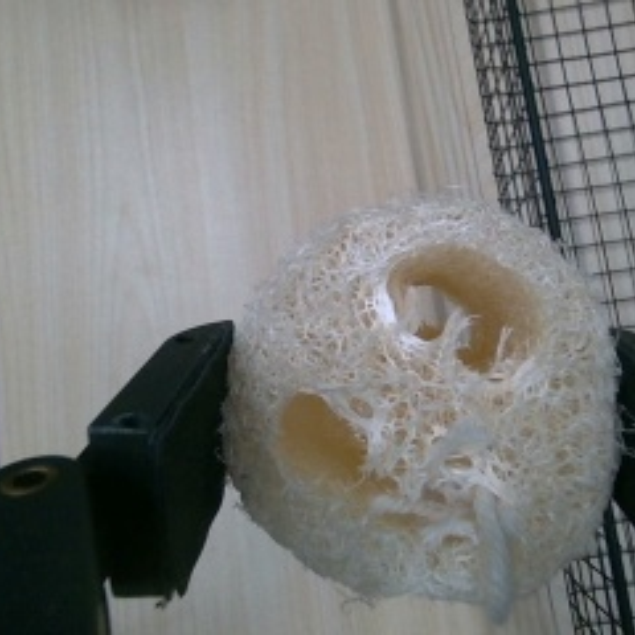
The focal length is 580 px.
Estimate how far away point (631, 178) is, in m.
0.260
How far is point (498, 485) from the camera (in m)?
0.069
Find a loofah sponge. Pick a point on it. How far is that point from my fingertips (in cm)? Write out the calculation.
Where the fingertips would meet: at (399, 350), depth ≈ 11.2 cm
Loofah sponge: at (422, 437), depth ≈ 7.0 cm
Ahead = object depth - fingertip depth = 7.0 - 11.2 = -4.2 cm
Right of the fingertips ≈ -0.1 cm
Down from the fingertips ≈ 0.8 cm
Total distance = √(ahead² + right² + down²) = √((-4.2)² + (-0.1)² + 0.8²) = 4.3 cm
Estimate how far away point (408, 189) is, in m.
0.267
